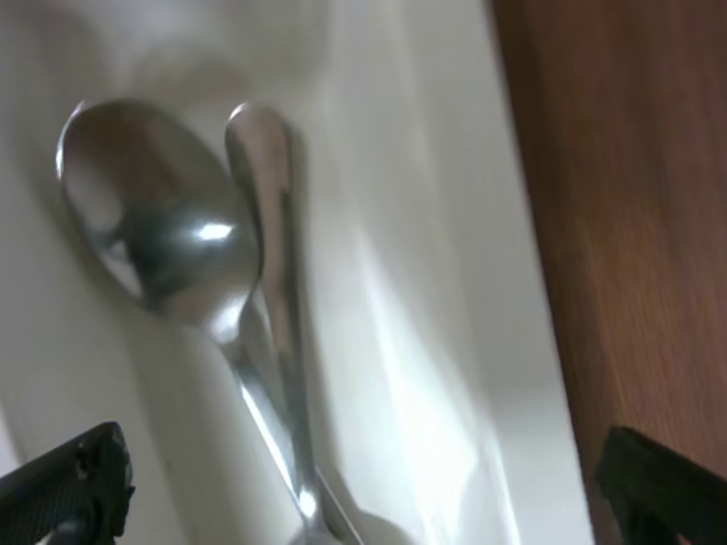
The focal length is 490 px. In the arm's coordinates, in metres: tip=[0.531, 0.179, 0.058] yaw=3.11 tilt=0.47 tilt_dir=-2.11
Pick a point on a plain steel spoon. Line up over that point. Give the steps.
Plain steel spoon: pixel (165, 220)
Going straight down, the gripper lands at: (315, 374)
Error right in the picture: about -0.044 m
Error up in the picture: about 0.048 m
Picture right, in the arm's axes = (cos(yaw), sin(yaw)) = (cos(3.11), sin(3.11)) = (-1.000, 0.032)
Picture up, in the arm's axes = (-sin(yaw), cos(yaw)) = (-0.032, -1.000)
Move = error right * picture right + error up * picture up = -0.044 * (-1.000, 0.032) + 0.048 * (-0.032, -1.000) = (0.042, -0.049) m
Goal = tip + move = (0.531, 0.179) + (0.042, -0.049) = (0.573, 0.130) m
Length of the move = sqrt(0.042^2 + (-0.049)^2) = 0.065 m
Lined up to begin with (within 0.02 m)? 0.065 >= 0.02, so no
